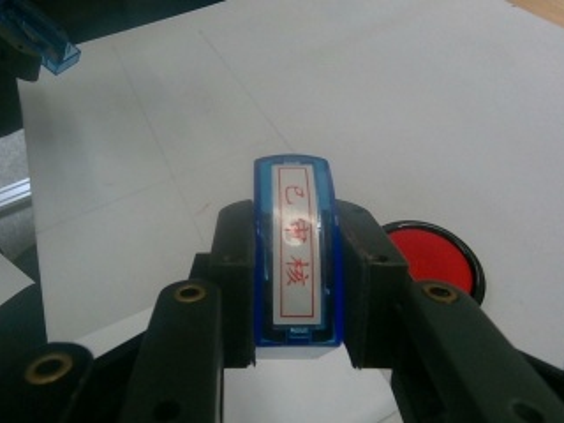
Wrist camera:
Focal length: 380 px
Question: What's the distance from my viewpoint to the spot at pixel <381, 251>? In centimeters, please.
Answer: 7.8cm

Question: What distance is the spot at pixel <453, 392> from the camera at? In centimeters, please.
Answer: 5.3cm

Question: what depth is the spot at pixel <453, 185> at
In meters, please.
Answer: 0.274m

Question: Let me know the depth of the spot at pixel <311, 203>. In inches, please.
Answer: 3.4in

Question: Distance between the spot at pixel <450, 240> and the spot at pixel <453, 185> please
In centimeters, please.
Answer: 5.8cm

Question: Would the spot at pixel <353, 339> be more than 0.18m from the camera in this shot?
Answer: no

